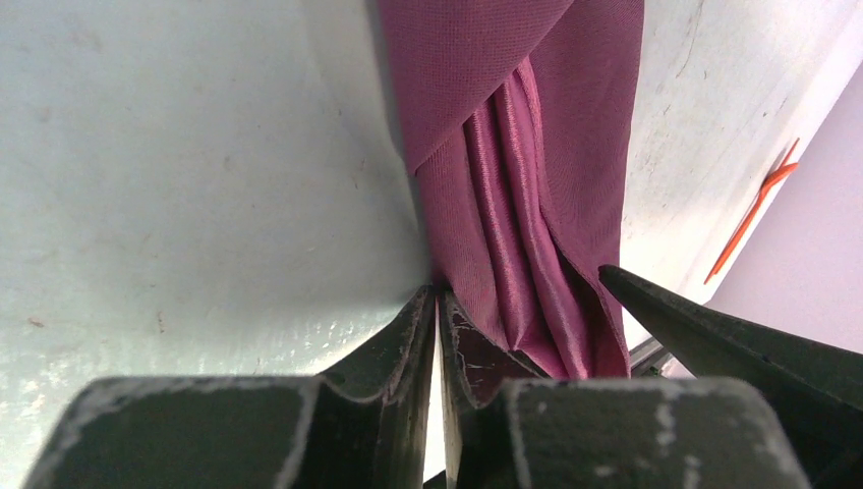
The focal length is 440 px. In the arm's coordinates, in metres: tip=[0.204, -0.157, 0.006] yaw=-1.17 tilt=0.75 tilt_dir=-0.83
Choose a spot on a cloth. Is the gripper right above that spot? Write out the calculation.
Cloth: at (511, 76)
Spot straight below the gripper: (424, 294)
Error right in the picture ≈ 0.026 m
Error up in the picture ≈ 0.069 m
Picture right, in the arm's axes = (cos(yaw), sin(yaw)) = (cos(-1.17), sin(-1.17)) = (0.390, -0.921)
Picture up, in the arm's axes = (-sin(yaw), cos(yaw)) = (0.921, 0.390)
Move = error right × picture right + error up × picture up = 0.026 × (0.390, -0.921) + 0.069 × (0.921, 0.390) = (0.074, 0.003) m
New position = tip + move = (0.204, -0.157) + (0.074, 0.003) = (0.278, -0.154) m
Distance to move = √(0.074² + 0.003²) = 0.074 m
Lined up (within 0.02 m)? 0.074 ≥ 0.02, so no
